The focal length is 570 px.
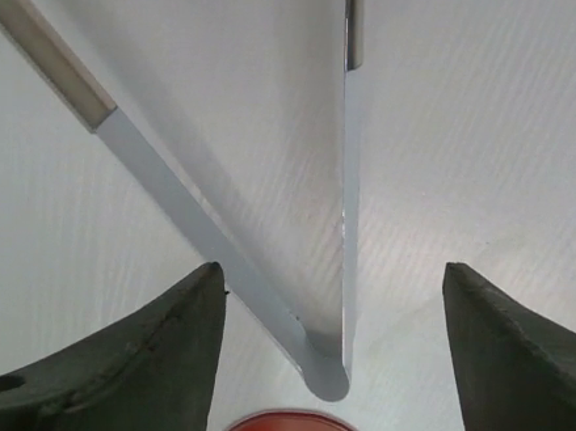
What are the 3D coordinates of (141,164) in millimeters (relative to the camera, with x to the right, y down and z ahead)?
(-54, -19, 217)

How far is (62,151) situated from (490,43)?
0.158 m

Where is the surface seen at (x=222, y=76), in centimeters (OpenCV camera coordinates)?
(-2.2, -4.8, 19.6)

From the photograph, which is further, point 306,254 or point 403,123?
point 306,254

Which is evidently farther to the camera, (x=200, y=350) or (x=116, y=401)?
(x=200, y=350)

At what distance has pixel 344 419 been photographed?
0.931ft

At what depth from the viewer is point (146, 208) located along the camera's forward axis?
0.747ft

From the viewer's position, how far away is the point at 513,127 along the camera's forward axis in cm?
19.6

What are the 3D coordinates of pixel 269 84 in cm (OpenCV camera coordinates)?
(-0.6, -4.5, 19.6)

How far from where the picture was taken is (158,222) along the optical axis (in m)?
0.231

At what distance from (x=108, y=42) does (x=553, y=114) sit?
0.156 meters

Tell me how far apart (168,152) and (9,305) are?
11.1cm

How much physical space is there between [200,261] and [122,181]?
45 millimetres

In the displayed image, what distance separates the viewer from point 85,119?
0.210m

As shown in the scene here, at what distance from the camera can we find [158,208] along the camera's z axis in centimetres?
22.7

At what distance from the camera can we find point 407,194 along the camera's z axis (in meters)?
0.214

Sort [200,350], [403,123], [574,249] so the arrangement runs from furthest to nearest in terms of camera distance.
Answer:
[574,249], [403,123], [200,350]

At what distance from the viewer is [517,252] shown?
0.223 meters

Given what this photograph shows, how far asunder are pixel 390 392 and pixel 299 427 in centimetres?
5.1

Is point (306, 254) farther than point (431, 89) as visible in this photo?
Yes

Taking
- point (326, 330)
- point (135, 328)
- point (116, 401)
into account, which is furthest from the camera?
point (326, 330)

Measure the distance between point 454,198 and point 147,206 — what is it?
120 millimetres

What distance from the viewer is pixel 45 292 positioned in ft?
0.837
